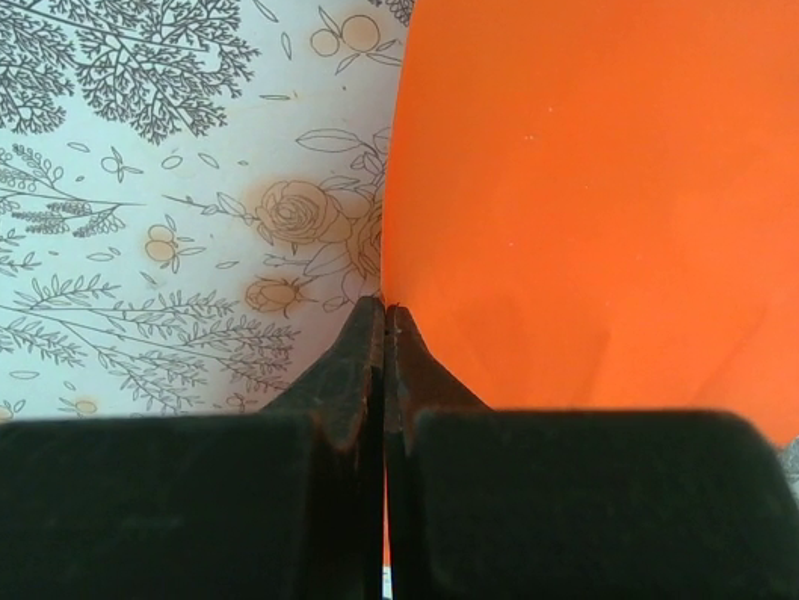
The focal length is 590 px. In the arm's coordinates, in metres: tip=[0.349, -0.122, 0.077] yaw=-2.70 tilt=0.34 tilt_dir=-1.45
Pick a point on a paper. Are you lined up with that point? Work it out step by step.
Paper: pixel (627, 145)
Where the gripper would land: (364, 191)
Gap right in the picture ≈ 0.066 m
Gap up in the picture ≈ 0.033 m
Picture right, in the arm's axes = (cos(yaw), sin(yaw)) = (cos(-2.70), sin(-2.70)) = (-0.904, -0.427)
Picture up, in the arm's axes = (-sin(yaw), cos(yaw)) = (0.427, -0.904)
Move = gap right * picture right + gap up * picture up = 0.066 * (-0.904, -0.427) + 0.033 * (0.427, -0.904) = (-0.046, -0.058) m
Goal = tip + move = (0.349, -0.122) + (-0.046, -0.058) = (0.303, -0.180) m
Distance to move = sqrt((-0.046)^2 + (-0.058)^2) = 0.074 m
Lined up (within 0.02 m)? 0.074 >= 0.02, so no
